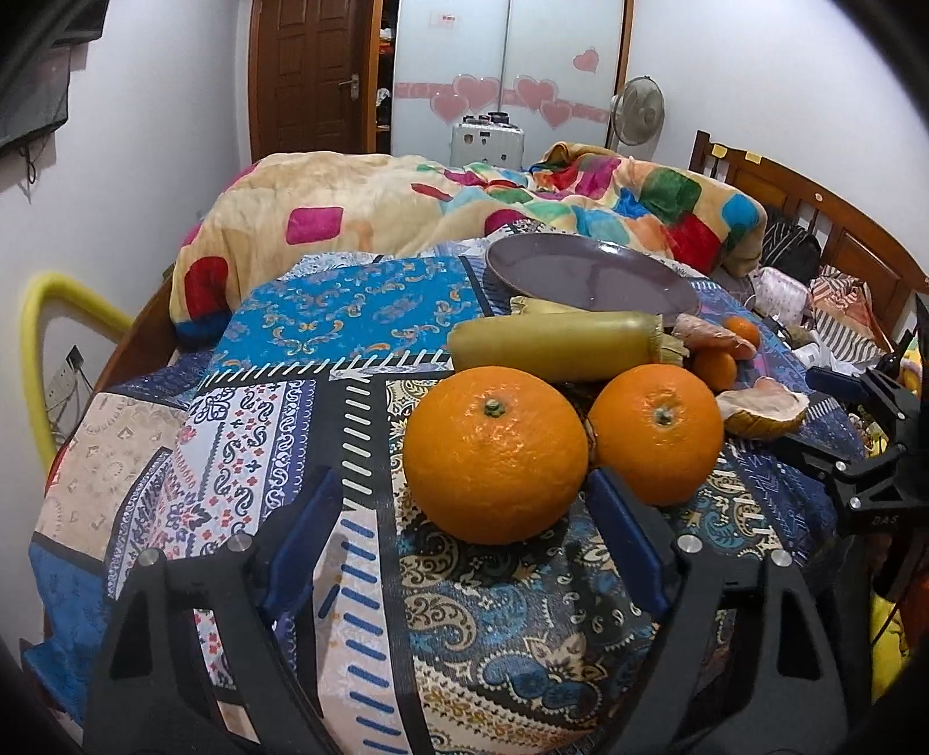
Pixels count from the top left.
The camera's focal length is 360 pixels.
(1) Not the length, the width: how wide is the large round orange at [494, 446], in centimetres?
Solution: 6.1
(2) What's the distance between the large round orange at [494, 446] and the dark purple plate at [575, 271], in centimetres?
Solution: 25.9
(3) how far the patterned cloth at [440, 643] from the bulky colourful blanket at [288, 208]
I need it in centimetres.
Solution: 62.3
